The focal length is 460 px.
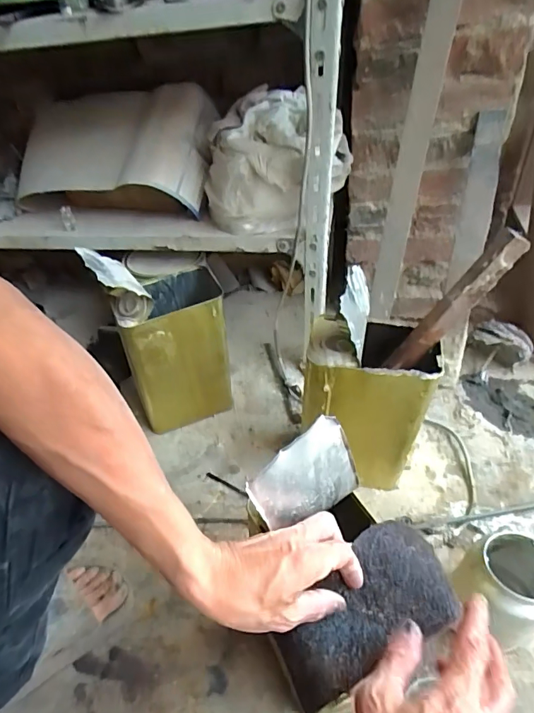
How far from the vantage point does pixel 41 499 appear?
1.116ft

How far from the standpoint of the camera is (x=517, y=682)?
0.569 meters

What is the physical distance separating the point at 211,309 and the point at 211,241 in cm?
17.4

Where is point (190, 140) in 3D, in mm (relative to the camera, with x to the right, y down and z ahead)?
(-144, -392, 869)

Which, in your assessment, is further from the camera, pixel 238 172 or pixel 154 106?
pixel 154 106

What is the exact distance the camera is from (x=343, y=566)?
37.2 centimetres

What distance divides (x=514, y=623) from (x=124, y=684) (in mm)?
469

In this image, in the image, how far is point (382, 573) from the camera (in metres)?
0.403

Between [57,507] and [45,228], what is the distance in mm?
712

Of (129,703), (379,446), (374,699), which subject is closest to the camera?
(374,699)

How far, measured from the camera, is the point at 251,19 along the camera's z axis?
0.610 m

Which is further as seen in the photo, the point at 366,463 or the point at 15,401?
the point at 366,463

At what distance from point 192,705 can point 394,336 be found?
53.9 cm

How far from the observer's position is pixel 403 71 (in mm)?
744

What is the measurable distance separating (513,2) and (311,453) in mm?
671

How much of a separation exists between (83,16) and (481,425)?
0.894 metres

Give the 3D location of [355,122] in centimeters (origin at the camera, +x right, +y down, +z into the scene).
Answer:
(14.3, -39.0, 82.7)

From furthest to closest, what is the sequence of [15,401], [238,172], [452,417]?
1. [452,417]
2. [238,172]
3. [15,401]

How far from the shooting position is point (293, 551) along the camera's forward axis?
1.102 feet

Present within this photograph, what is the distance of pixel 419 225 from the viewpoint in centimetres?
90.5

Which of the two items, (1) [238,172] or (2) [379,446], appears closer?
(2) [379,446]

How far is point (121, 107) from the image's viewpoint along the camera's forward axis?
91.3 cm

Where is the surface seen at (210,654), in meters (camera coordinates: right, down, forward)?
(-0.076, 0.396, 0.583)
